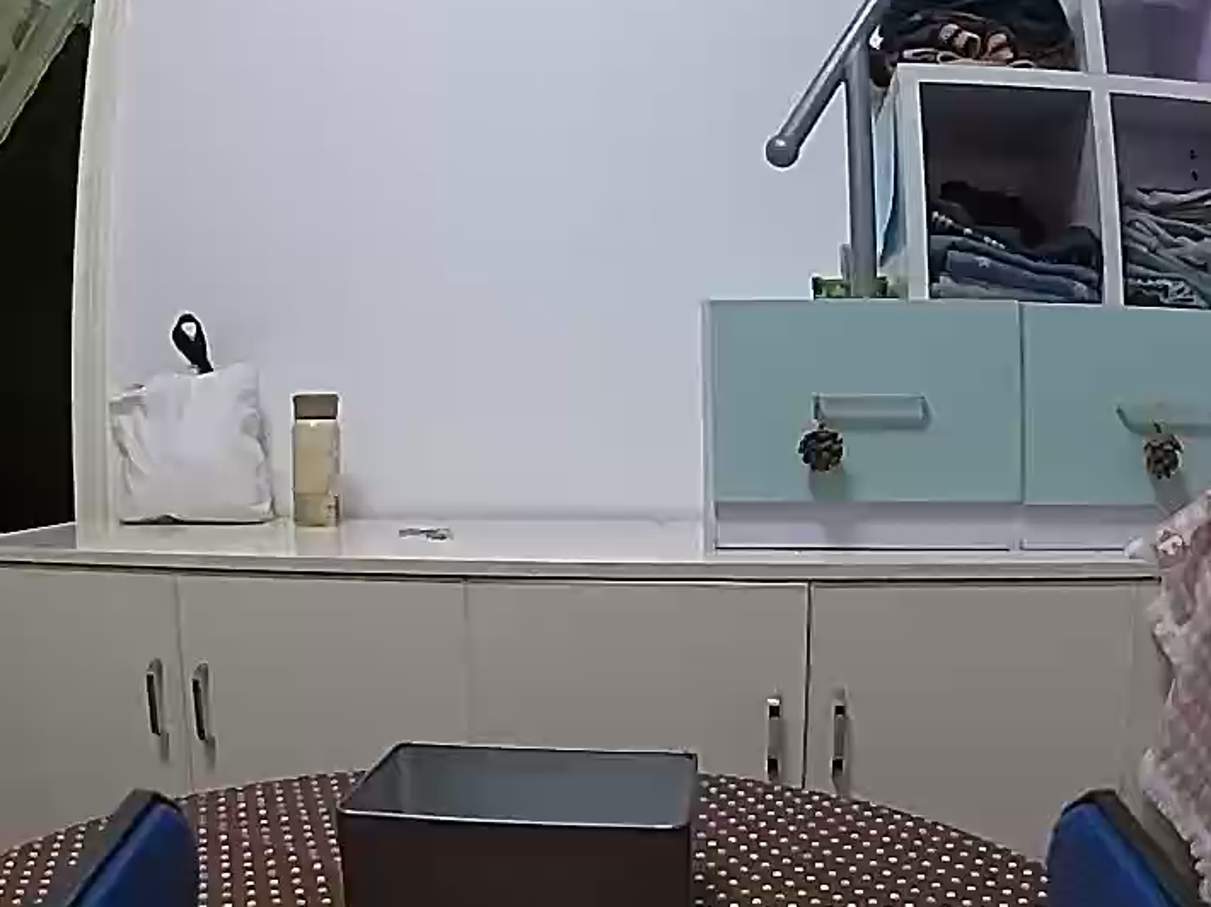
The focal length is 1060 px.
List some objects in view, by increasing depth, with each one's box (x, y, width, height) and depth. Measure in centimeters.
white cabinet: [803, 583, 357, 271], 108.3 cm
white cabinet: [466, 580, 342, 201], 112.1 cm
white cabinet: [177, 573, 294, 213], 118.9 cm
beige bottle: [292, 392, 49, 135], 151.5 cm
white tote bag: [109, 315, 164, 207], 154.8 cm

